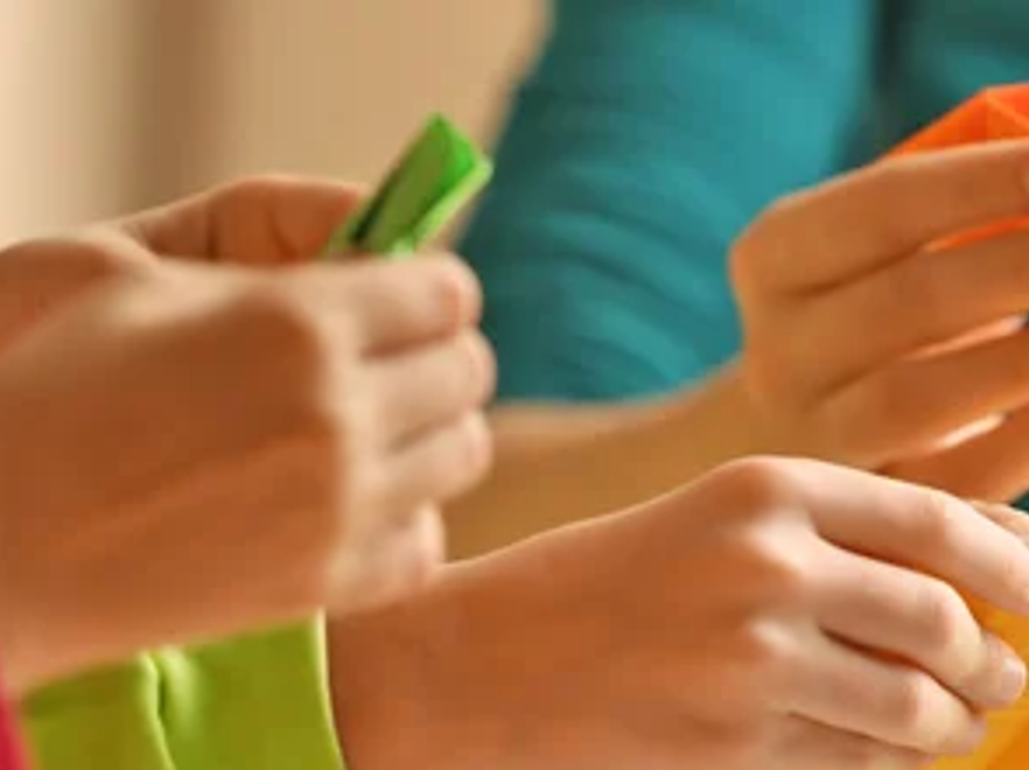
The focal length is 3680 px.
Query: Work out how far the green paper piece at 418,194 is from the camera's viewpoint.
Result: Approximately 667 mm.
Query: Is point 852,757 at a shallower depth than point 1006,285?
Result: Yes.
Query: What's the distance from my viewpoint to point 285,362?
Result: Roughly 610 mm.
